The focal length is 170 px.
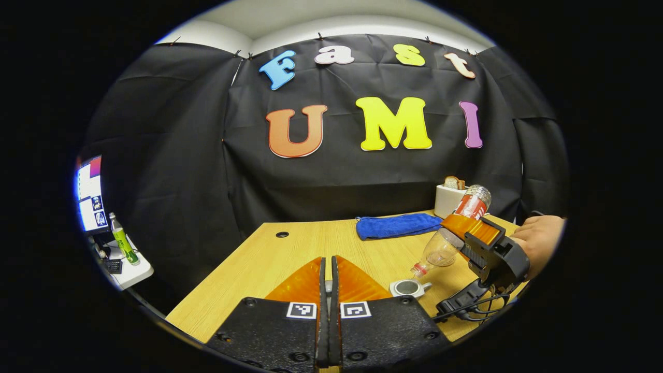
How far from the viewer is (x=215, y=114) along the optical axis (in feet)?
2.063

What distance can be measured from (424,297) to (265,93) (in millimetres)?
1134

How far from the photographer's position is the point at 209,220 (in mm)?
620

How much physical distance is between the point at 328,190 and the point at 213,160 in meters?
0.587

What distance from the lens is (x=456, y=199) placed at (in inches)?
20.01

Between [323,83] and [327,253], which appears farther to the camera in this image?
[323,83]

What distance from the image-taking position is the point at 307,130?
72.3 centimetres

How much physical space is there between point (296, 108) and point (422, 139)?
633 mm

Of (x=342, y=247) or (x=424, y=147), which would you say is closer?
(x=342, y=247)

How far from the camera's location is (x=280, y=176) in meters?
0.731

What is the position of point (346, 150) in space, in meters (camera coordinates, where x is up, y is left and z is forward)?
(0.196, -0.074, 0.705)

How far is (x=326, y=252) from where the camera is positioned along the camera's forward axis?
479 millimetres

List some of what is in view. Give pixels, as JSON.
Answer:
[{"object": "open teapot", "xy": [408, 287]}]

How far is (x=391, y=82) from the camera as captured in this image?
0.632m

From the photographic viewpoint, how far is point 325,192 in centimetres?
72.7

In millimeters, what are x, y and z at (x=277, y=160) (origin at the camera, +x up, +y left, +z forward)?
(153, 239, 732)

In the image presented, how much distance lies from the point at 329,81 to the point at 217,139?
26.24 inches

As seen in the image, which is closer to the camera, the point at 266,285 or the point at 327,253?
the point at 266,285
